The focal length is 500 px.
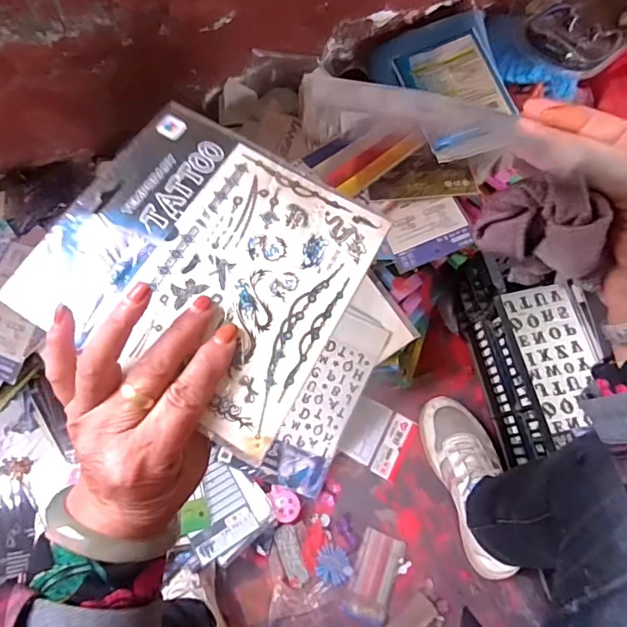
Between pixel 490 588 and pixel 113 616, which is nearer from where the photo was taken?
pixel 113 616

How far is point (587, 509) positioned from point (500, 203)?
0.253m

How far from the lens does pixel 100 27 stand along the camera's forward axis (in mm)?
625

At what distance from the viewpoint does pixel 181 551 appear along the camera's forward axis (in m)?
0.673

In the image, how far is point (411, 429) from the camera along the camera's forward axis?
0.800 meters

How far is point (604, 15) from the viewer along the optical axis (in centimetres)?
107.6

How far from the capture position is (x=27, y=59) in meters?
0.620

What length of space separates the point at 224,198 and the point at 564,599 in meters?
0.394

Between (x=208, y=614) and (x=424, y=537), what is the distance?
1.028 feet

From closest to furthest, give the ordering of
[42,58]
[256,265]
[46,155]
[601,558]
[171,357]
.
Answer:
[171,357] → [256,265] → [601,558] → [42,58] → [46,155]

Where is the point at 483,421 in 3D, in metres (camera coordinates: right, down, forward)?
(0.265, 0.165, 0.806)

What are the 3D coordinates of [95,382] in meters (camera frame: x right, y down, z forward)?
(-0.104, 0.032, 0.237)

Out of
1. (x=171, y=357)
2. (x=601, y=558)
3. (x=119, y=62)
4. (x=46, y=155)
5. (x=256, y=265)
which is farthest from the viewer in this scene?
(x=46, y=155)

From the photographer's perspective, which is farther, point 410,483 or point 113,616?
point 410,483

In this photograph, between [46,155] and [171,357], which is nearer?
[171,357]

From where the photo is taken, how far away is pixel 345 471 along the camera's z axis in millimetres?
777

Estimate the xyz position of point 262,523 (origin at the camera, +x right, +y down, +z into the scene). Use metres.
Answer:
(-0.072, 0.286, 0.711)

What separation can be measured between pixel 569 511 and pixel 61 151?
849 mm

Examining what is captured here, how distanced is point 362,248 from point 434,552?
0.604m

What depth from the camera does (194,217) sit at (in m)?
0.291

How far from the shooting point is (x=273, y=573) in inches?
28.32

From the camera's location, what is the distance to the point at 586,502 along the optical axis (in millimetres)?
397

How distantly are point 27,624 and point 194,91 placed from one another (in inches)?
30.22
